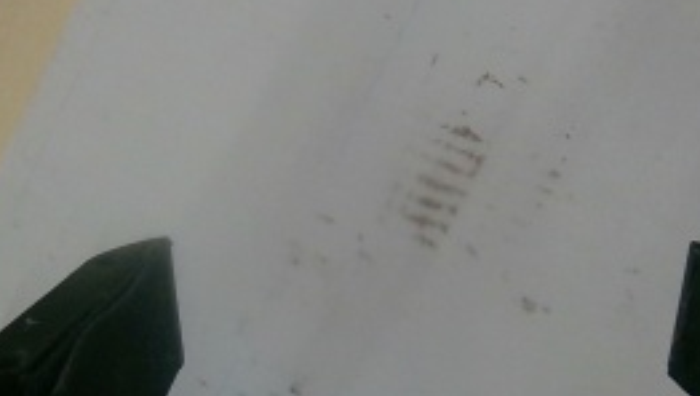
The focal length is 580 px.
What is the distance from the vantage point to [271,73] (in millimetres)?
360

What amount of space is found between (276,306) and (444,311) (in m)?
0.100

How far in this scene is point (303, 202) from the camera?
1.147 ft

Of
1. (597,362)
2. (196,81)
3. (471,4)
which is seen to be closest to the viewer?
(597,362)

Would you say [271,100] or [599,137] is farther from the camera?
[271,100]

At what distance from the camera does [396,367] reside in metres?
0.332

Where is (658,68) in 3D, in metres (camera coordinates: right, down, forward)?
(0.172, -0.072, 0.320)

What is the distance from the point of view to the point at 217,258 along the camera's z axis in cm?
35.6

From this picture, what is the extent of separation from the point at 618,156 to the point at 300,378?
0.223 metres

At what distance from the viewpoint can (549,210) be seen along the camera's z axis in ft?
1.065

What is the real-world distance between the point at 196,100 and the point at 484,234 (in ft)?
0.637

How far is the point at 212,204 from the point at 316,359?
114 millimetres

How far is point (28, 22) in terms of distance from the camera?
399 millimetres

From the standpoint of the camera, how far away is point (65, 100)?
38.2 cm

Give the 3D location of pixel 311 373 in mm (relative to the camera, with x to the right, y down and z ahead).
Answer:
(-23, 104, 340)

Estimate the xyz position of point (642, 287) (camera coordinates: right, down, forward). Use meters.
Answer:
(0.162, 0.050, 0.313)

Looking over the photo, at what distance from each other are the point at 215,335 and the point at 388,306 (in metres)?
0.108

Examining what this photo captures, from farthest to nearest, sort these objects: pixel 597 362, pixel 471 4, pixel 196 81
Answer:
pixel 196 81 > pixel 471 4 > pixel 597 362

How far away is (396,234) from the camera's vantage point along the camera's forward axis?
338mm

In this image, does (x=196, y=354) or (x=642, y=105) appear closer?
(x=642, y=105)

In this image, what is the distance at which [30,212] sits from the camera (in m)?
0.381

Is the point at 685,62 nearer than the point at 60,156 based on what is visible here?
Yes

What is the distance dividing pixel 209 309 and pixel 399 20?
0.682ft
